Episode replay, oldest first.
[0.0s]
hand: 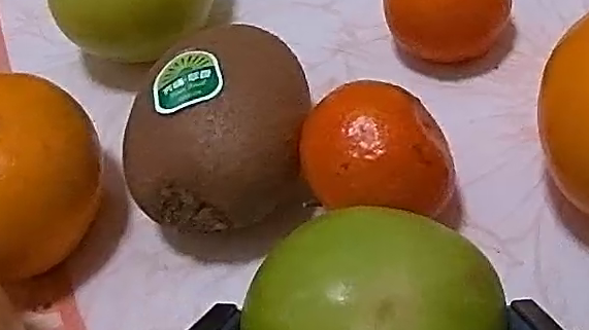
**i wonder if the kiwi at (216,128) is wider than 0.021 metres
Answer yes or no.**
Yes.

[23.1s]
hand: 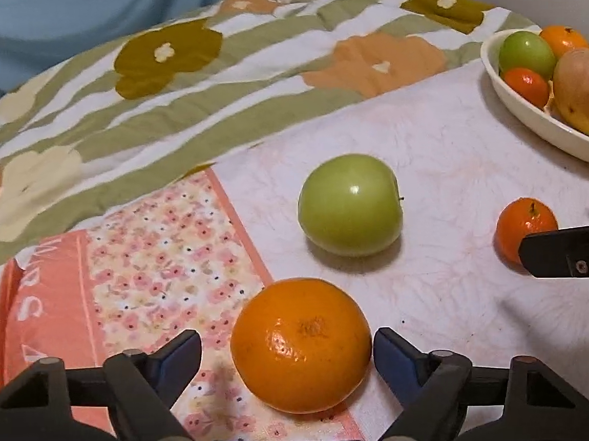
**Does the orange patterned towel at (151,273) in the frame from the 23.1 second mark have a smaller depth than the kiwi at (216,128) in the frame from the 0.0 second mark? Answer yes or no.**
No.

